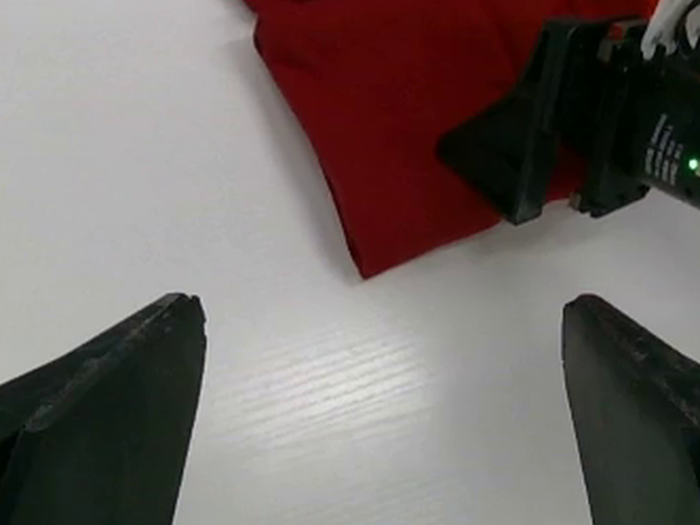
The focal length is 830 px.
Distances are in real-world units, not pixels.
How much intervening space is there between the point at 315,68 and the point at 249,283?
12.6cm

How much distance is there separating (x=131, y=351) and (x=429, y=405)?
0.343 metres

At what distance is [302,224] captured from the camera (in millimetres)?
447

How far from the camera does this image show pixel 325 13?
0.463m

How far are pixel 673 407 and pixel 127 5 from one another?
16.64 inches

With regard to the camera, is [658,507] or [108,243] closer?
[658,507]

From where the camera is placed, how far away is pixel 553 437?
0.460m

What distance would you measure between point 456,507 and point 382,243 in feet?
0.467

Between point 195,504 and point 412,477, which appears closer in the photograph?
point 195,504

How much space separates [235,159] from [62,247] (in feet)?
0.321

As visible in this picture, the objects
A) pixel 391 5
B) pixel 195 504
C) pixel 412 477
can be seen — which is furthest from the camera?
pixel 391 5

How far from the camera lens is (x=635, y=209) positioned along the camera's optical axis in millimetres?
518

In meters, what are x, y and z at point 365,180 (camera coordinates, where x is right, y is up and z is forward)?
(0.009, 0.044, 0.441)

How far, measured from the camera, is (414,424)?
0.437 meters

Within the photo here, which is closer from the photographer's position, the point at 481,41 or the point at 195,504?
the point at 195,504

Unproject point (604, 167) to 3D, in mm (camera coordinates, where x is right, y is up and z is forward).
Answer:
(118, 44, 374)

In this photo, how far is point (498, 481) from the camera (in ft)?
1.457

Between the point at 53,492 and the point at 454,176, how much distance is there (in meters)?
0.385

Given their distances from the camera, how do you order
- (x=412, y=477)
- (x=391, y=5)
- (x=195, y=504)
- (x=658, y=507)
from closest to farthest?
1. (x=658, y=507)
2. (x=195, y=504)
3. (x=412, y=477)
4. (x=391, y=5)

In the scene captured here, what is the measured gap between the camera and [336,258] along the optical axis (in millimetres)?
449

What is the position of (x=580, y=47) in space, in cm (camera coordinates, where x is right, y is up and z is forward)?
(10.0, 9.3, 34.5)

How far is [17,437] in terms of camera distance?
0.086 m

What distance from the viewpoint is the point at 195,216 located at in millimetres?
431
